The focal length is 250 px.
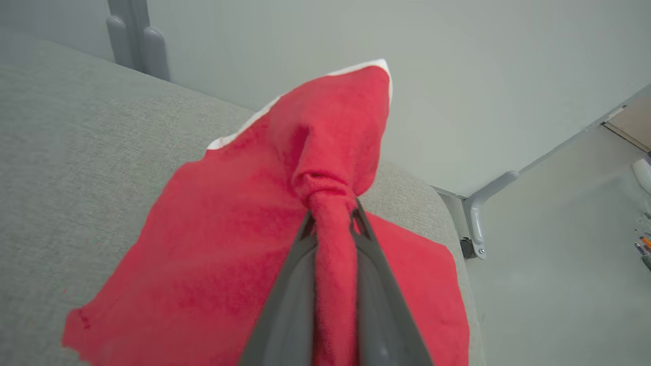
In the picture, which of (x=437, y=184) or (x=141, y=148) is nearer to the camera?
(x=141, y=148)

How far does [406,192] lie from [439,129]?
0.392m

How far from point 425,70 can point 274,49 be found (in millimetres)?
313

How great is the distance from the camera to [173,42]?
0.504 meters

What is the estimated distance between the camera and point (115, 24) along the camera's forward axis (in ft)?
1.574

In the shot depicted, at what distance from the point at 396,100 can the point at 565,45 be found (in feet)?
1.055

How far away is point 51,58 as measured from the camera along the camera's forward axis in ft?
0.771

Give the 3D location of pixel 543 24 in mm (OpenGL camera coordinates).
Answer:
(389, 284, -427)

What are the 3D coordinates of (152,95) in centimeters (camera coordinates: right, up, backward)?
(-18.0, 9.1, -25.5)

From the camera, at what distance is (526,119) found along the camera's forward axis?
0.581 m

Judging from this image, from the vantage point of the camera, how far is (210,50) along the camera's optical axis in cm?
51.2

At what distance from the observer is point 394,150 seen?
2.281 feet

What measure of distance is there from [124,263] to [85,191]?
6.4cm

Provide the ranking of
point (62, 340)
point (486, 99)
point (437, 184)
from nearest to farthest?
1. point (62, 340)
2. point (486, 99)
3. point (437, 184)

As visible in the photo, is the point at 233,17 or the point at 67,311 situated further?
the point at 233,17

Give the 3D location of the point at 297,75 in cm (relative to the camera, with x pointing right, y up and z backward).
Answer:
(-6.0, 23.3, -54.3)

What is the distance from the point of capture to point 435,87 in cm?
54.2

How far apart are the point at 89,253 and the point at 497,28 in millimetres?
635

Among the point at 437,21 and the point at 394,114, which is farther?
the point at 394,114

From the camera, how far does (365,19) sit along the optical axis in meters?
0.447

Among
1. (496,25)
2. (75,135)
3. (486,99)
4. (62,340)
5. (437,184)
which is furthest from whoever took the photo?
(437,184)

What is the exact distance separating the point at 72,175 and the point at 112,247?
0.068 metres

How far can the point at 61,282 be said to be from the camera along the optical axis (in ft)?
0.469
